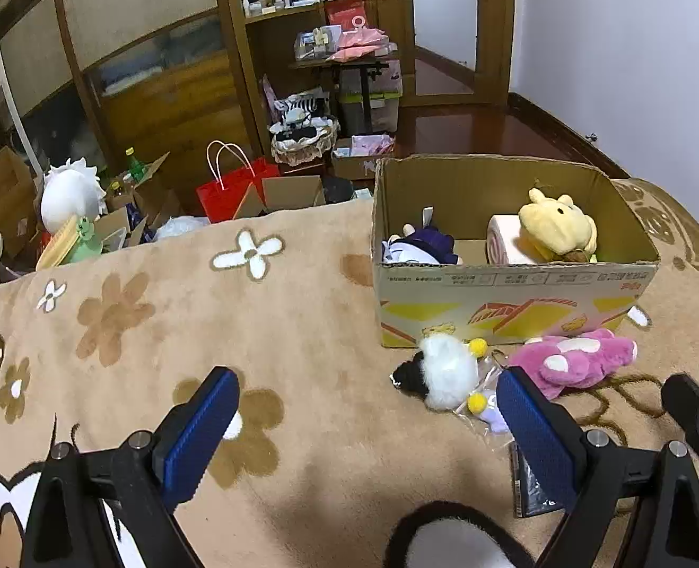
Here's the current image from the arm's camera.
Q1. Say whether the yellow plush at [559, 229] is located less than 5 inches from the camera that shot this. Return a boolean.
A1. False

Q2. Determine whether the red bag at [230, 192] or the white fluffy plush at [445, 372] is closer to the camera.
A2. white fluffy plush

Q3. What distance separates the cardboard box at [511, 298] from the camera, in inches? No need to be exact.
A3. 9

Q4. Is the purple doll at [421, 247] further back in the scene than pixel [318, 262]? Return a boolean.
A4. False

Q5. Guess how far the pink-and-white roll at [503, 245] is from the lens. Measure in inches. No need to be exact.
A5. 11

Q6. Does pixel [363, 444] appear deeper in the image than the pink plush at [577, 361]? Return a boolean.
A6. True

